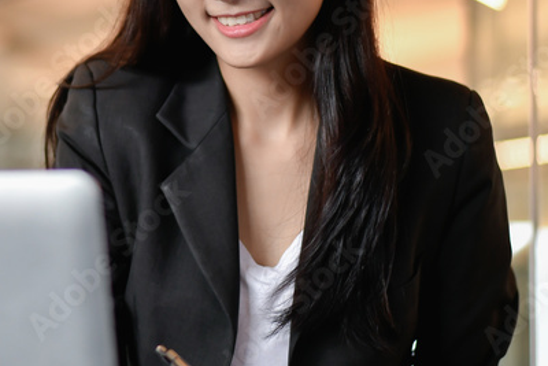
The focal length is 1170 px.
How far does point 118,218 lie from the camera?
4.78ft

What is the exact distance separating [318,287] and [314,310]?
0.03 meters

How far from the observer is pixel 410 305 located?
1411mm

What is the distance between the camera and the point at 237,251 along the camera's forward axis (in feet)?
4.55

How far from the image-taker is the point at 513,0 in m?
4.20

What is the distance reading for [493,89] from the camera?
159 inches

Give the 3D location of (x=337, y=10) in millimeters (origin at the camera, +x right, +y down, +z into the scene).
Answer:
(86, -232, 1575)

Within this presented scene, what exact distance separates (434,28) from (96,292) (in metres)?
3.30

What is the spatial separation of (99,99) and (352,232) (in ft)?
1.24

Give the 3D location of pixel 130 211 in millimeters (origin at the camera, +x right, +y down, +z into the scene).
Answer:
(-178, 36, 1455)

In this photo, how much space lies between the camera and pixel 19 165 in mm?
3860

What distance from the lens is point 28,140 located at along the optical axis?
3.79 m

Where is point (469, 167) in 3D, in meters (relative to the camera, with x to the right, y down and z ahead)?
(0.24, -0.02, 1.49)

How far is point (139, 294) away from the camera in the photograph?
1395mm

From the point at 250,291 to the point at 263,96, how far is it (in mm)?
286

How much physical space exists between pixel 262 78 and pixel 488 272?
0.38 metres

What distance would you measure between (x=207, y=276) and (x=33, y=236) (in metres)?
0.61

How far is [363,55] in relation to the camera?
1.52m
